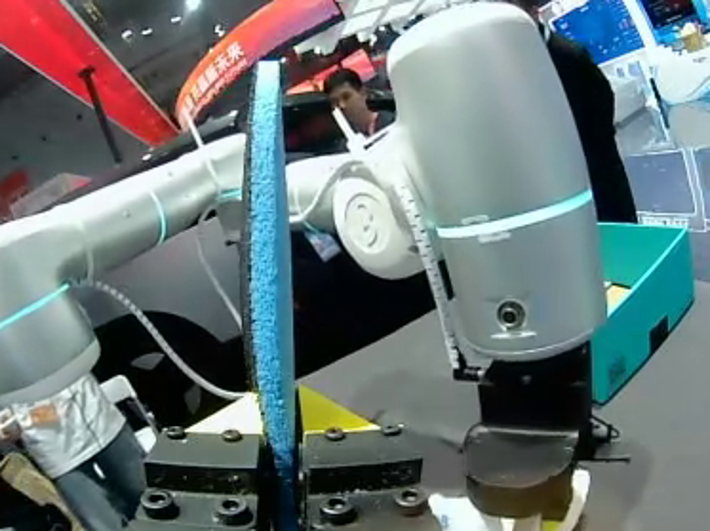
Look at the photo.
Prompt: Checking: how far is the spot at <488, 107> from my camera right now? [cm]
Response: About 17.4 cm from the camera.

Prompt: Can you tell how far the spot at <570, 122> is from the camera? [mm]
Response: 184 mm from the camera.

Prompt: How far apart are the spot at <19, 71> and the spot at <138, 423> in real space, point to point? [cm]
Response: About 544.7 cm, straight-line.

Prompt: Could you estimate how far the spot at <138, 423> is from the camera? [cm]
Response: Estimated at 200.1 cm.

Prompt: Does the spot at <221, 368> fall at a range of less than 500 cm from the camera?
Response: Yes

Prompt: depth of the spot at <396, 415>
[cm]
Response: Maybe 72.2 cm.

